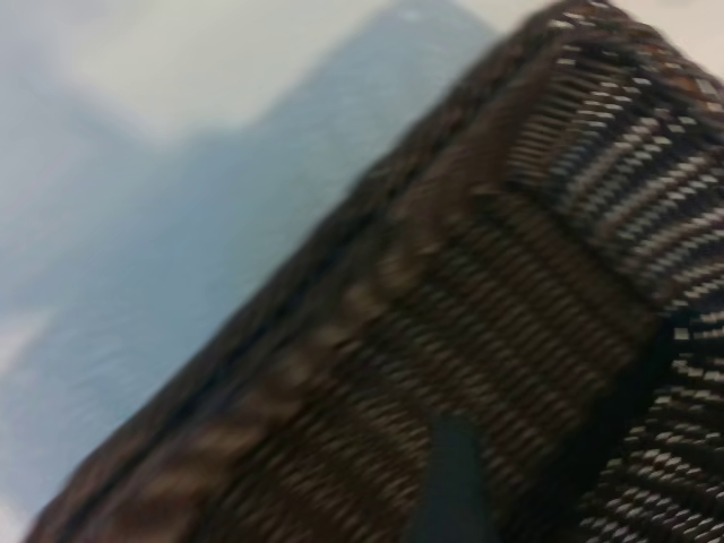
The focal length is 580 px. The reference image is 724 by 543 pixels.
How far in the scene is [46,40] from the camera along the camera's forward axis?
263mm

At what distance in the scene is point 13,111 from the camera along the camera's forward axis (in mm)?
255

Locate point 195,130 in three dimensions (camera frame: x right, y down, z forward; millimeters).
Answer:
(-79, -57, 268)

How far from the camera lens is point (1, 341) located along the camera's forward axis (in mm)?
247

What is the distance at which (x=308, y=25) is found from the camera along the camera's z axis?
28.1 cm

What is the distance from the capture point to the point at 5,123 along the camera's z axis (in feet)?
0.831

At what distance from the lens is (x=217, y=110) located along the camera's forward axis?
0.886ft

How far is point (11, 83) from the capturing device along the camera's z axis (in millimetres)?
257

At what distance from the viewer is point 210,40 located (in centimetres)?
27.5

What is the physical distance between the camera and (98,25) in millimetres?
268
